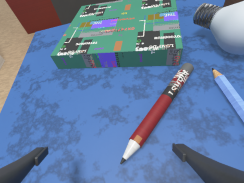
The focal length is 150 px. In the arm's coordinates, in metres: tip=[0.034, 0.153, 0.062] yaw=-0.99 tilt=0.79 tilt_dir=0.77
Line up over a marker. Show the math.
Marker: pixel (157, 111)
Spot straight below the gripper: (118, 161)
Gap right in the picture ~ 0.041 m
Gap up in the picture ~ 0.039 m
Picture right, in the arm's axes = (cos(yaw), sin(yaw)) = (cos(-0.99), sin(-0.99)) = (0.549, -0.836)
Picture up, in the arm's axes = (-sin(yaw), cos(yaw)) = (0.836, 0.549)
Move = gap right * picture right + gap up * picture up = 0.041 * (0.549, -0.836) + 0.039 * (0.836, 0.549) = (0.055, -0.013) m
New position = tip + move = (0.034, 0.153) + (0.055, -0.013) = (0.089, 0.140) m
Length of the move = sqrt(0.055**2 + (-0.013)**2) = 0.057 m
Lined up already (within 0.02 m)? 0.057 >= 0.02, so no
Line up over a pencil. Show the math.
Pencil: pixel (230, 93)
Spot straight below the gripper: (118, 161)
Gap right in the picture ~ 0.111 m
Gap up in the picture ~ 0.051 m
Picture right, in the arm's axes = (cos(yaw), sin(yaw)) = (cos(-0.99), sin(-0.99)) = (0.549, -0.836)
Picture up, in the arm's axes = (-sin(yaw), cos(yaw)) = (0.836, 0.549)
Move = gap right * picture right + gap up * picture up = 0.111 * (0.549, -0.836) + 0.051 * (0.836, 0.549) = (0.104, -0.065) m
New position = tip + move = (0.034, 0.153) + (0.104, -0.065) = (0.138, 0.088) m
Length of the move = sqrt(0.104**2 + (-0.065)**2) = 0.123 m
Lined up already (within 0.02 m)? 0.123 >= 0.02, so no
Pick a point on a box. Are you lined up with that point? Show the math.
Box: pixel (122, 36)
Spot straight below the gripper: (118, 161)
Gap right in the picture ~ 0.018 m
Gap up in the picture ~ 0.157 m
Picture right, in the arm's axes = (cos(yaw), sin(yaw)) = (cos(-0.99), sin(-0.99)) = (0.549, -0.836)
Picture up, in the arm's axes = (-sin(yaw), cos(yaw)) = (0.836, 0.549)
Move = gap right * picture right + gap up * picture up = 0.018 * (0.549, -0.836) + 0.157 * (0.836, 0.549) = (0.141, 0.071) m
New position = tip + move = (0.034, 0.153) + (0.141, 0.071) = (0.175, 0.224) m
Length of the move = sqrt(0.141**2 + 0.071**2) = 0.158 m
Lined up (within 0.02 m)? 0.158 >= 0.02, so no
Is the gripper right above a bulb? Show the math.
Bulb: pixel (223, 25)
Spot straight below the gripper: (118, 161)
Gap right in the picture ~ 0.126 m
Gap up in the picture ~ 0.122 m
Picture right, in the arm's axes = (cos(yaw), sin(yaw)) = (cos(-0.99), sin(-0.99)) = (0.549, -0.836)
Picture up, in the arm's axes = (-sin(yaw), cos(yaw)) = (0.836, 0.549)
Move = gap right * picture right + gap up * picture up = 0.126 * (0.549, -0.836) + 0.122 * (0.836, 0.549) = (0.171, -0.038) m
New position = tip + move = (0.034, 0.153) + (0.171, -0.038) = (0.205, 0.115) m
Length of the move = sqrt(0.171**2 + (-0.038)**2) = 0.175 m
Lined up (within 0.02 m)? 0.175 >= 0.02, so no
